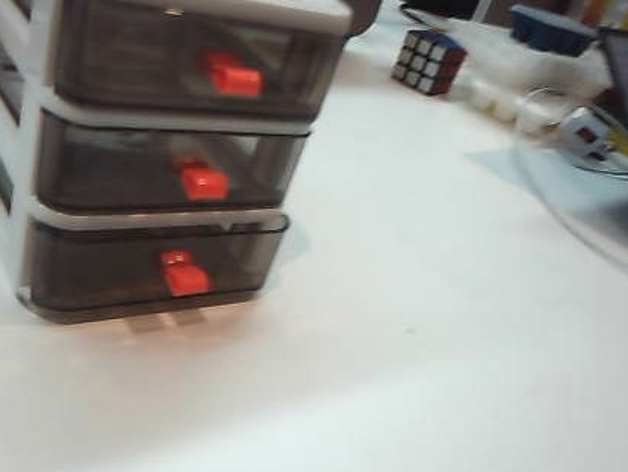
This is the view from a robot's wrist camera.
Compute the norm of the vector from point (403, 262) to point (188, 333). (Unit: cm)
approx 19.0cm

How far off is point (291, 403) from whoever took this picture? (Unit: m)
Depth: 0.319m.

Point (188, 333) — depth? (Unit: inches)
Close to 13.1in.

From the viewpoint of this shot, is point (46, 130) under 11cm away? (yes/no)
No

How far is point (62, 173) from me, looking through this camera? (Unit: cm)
Point (62, 173) sits about 28.5cm away.

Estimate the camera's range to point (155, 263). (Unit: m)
It's roughly 0.333m from the lens.

